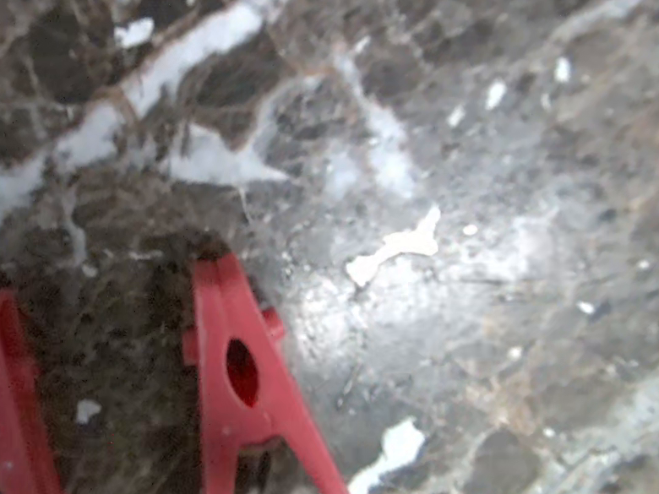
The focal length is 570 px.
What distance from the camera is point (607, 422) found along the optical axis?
129mm

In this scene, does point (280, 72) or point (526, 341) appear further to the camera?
point (526, 341)

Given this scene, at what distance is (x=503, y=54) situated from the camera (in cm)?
10.2

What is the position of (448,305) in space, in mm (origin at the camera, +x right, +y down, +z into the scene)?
(20, 10, 111)

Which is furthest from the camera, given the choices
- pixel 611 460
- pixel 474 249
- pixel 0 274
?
pixel 611 460

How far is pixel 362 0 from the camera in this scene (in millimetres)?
92

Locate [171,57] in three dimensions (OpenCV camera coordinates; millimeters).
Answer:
(-25, -28, 86)

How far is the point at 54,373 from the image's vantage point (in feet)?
0.305

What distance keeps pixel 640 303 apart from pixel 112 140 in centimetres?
10.2

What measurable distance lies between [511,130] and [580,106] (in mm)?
12

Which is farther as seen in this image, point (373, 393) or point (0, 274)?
point (373, 393)

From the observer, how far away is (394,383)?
0.370 ft

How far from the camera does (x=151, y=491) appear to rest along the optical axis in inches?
4.10

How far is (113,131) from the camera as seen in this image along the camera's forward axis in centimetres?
8.6

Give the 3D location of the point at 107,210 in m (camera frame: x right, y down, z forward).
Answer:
(-0.037, -0.006, 0.088)

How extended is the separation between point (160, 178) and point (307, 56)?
30 mm

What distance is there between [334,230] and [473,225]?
0.082ft

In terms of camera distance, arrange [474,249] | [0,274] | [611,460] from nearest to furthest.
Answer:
[0,274] < [474,249] < [611,460]

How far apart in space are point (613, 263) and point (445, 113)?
44 millimetres

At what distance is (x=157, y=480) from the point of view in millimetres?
104

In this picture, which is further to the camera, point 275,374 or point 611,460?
point 611,460

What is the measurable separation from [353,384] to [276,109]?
0.050 metres

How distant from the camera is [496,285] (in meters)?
0.113
